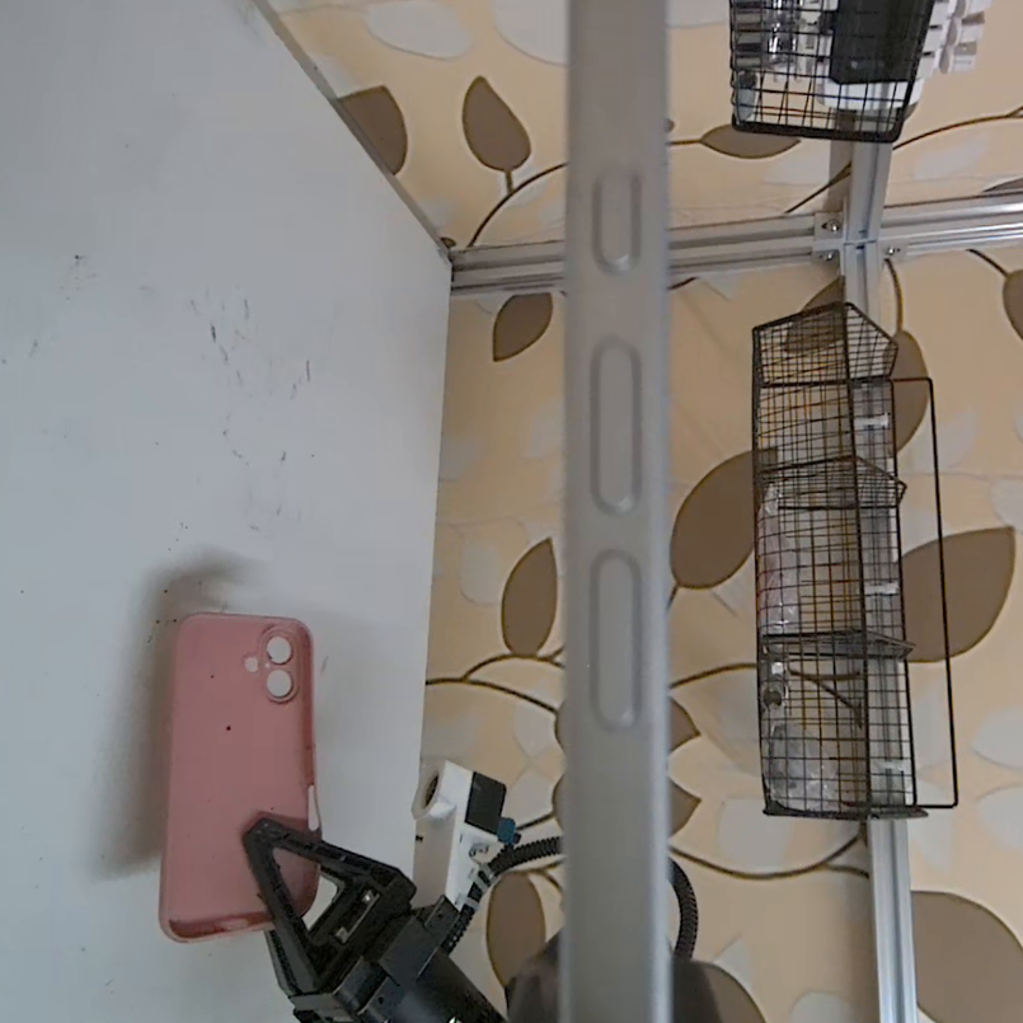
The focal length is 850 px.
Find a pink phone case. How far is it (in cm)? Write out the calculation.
Pixel: (242, 669)
Endpoints: (170, 775), (314, 782)
Apparent size = √((314 − 170)² + (782 − 775)²) = 144 px
Real size ≈ 8.2 cm
Distance = focal length × real size / apparent size = 850 × 8.2 / 144 = 48.4 cm
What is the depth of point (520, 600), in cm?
85.0
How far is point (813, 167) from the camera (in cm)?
76.6
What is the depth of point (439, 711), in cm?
83.9
